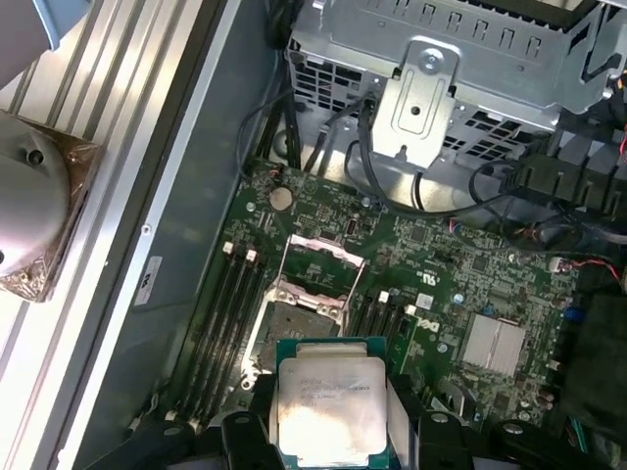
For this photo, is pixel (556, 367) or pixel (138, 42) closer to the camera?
Pixel (556, 367) is nearer the lens.

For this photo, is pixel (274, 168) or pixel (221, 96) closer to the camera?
Pixel (221, 96) is nearer the lens.

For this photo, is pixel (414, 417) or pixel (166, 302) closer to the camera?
Pixel (414, 417) is nearer the lens.

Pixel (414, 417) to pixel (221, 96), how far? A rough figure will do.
roughly 206 millimetres

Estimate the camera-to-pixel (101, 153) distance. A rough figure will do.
It's roughly 367 millimetres from the lens.

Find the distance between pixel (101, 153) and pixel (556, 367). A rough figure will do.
448 millimetres or so.

